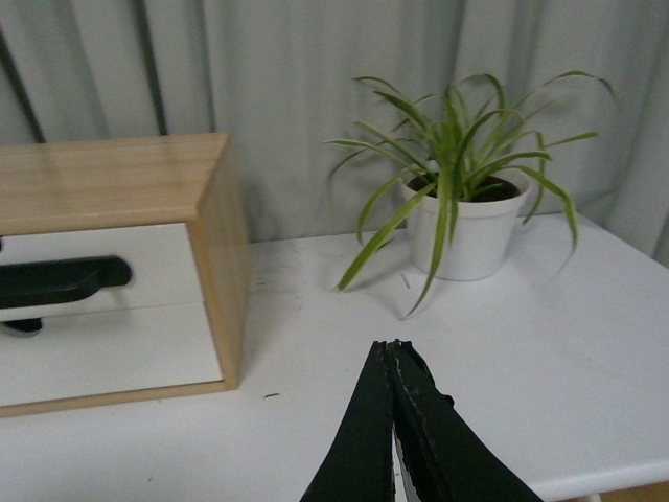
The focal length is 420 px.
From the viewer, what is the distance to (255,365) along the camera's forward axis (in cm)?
47.1

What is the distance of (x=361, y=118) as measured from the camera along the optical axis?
2.053 ft

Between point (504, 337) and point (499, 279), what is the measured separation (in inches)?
5.00

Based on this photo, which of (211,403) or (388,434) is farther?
(211,403)

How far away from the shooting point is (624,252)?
657mm

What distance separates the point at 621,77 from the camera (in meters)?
0.632

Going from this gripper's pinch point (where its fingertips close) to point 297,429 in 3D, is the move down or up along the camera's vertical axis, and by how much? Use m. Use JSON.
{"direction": "down", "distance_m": 0.142}

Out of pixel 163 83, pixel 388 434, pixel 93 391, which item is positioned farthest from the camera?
pixel 163 83

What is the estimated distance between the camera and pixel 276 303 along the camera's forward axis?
57.4 centimetres

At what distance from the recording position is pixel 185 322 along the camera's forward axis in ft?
1.258

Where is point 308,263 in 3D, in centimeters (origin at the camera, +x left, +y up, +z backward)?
(4.2, -1.1, -66.4)

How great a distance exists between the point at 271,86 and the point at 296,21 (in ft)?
0.291

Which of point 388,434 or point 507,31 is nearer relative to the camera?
point 388,434

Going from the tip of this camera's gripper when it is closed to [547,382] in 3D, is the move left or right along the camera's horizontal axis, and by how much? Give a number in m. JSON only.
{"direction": "right", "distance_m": 0.216}

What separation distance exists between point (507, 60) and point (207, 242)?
51.3 cm

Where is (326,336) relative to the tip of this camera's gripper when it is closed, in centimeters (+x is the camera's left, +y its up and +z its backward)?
(1.8, -7.6, -41.1)

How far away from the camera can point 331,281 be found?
2.016 ft

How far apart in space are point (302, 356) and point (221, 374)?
0.322 ft

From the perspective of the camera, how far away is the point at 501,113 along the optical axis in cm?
61.0

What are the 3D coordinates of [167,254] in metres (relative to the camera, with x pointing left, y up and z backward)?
(0.139, 0.001, -0.345)

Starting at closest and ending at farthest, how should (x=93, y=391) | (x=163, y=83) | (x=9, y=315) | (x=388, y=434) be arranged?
(x=388, y=434) < (x=9, y=315) < (x=93, y=391) < (x=163, y=83)

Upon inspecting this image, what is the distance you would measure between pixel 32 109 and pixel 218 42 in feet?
0.877

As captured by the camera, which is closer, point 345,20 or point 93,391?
point 93,391

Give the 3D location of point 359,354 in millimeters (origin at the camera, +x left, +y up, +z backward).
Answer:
(-28, -113, -482)

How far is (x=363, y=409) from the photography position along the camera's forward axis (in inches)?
2.96

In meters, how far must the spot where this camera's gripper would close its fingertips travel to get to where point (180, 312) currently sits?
0.314

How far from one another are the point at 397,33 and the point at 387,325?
15.70 inches
